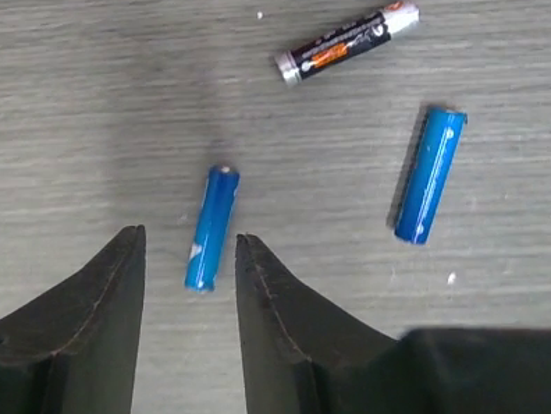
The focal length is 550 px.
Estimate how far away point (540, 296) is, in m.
0.181
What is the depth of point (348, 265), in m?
0.185
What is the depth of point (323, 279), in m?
0.187
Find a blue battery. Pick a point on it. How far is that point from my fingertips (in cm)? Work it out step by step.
Where the fingertips would meet: pixel (188, 245), depth ~ 14.9 cm
Blue battery: pixel (444, 123), depth ~ 16.2 cm
Forward = object depth - fingertip depth = 16.2 - 14.9 = 1.3 cm
Right of the fingertips ~ 7.6 cm
Down from the fingertips ~ -3.5 cm
Straight-line distance = sqrt(forward**2 + right**2 + down**2) = sqrt(1.3**2 + 7.6**2 + (-3.5)**2) = 8.5 cm
